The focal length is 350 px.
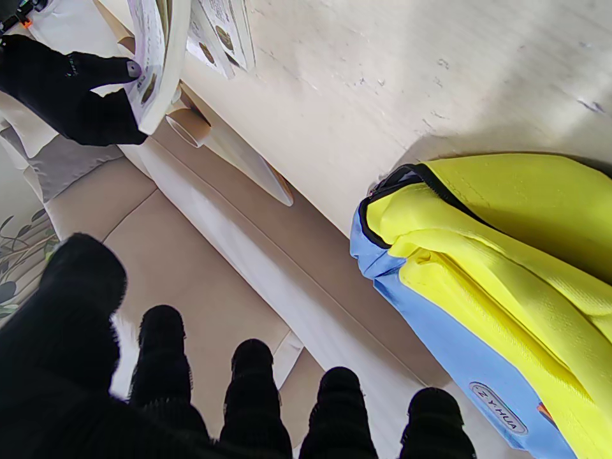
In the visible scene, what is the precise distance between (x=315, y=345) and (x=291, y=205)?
0.23 meters

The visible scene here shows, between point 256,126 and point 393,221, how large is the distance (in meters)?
0.30

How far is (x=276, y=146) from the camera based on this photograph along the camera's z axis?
490mm

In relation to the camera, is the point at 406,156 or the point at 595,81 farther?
the point at 406,156

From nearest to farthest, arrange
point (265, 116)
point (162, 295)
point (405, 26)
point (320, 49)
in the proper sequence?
point (405, 26)
point (320, 49)
point (265, 116)
point (162, 295)

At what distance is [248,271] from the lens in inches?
22.35

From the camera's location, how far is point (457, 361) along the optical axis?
0.36 m

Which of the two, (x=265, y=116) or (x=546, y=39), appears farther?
(x=265, y=116)

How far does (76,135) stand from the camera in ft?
1.00

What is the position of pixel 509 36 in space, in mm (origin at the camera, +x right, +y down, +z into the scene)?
(82, -79, 152)

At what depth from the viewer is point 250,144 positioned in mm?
579

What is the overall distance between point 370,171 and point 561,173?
0.17 m

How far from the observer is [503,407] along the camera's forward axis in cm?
34.2

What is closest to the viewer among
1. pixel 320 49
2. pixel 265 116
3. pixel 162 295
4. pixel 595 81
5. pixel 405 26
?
pixel 595 81

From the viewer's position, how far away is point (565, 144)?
170mm

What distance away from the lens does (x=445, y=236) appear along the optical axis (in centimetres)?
20.4

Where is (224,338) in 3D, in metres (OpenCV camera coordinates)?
(-0.131, 0.174, 0.543)

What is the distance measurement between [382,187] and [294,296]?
0.943 ft

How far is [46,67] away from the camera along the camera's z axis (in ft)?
0.89

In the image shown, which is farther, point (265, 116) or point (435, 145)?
point (265, 116)

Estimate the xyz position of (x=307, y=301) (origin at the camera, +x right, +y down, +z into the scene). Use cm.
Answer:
(0.1, 11.0, 53.4)

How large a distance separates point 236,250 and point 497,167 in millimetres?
445

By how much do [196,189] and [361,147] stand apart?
394mm
